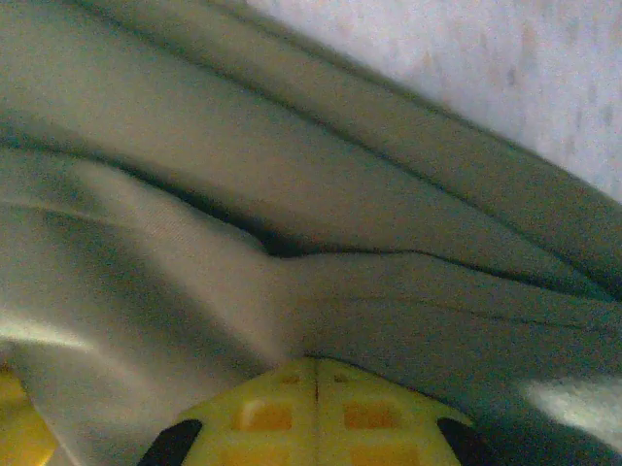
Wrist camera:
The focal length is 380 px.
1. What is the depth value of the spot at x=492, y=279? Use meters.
roughly 0.071 m
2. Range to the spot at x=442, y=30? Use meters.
roughly 0.069 m
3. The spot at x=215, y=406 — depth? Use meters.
roughly 0.068 m
